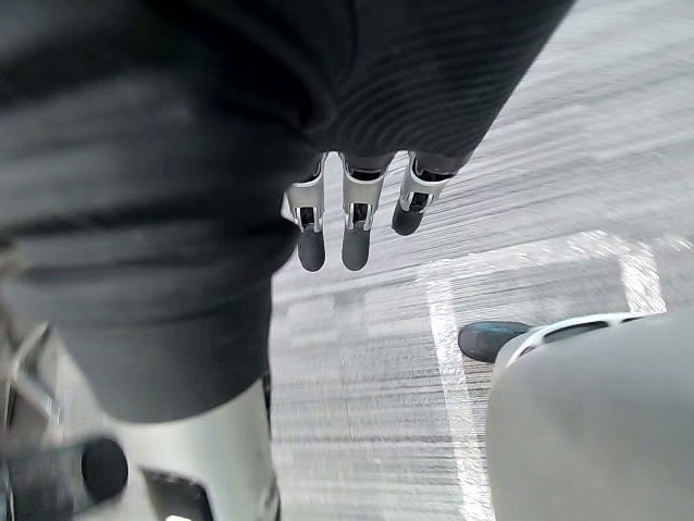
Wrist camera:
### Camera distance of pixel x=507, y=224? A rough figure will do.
0.53 m

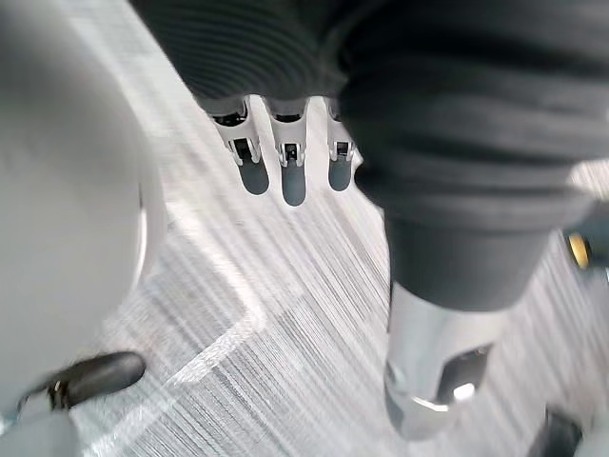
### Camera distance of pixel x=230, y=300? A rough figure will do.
0.57 m

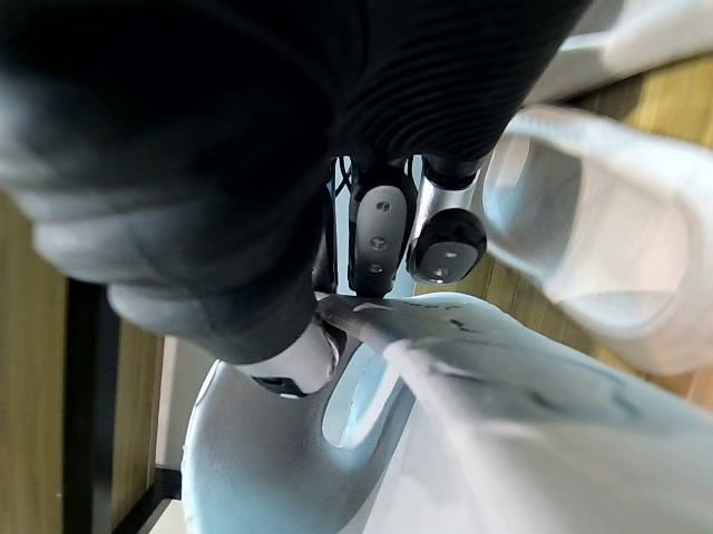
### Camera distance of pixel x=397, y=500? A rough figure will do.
0.11 m

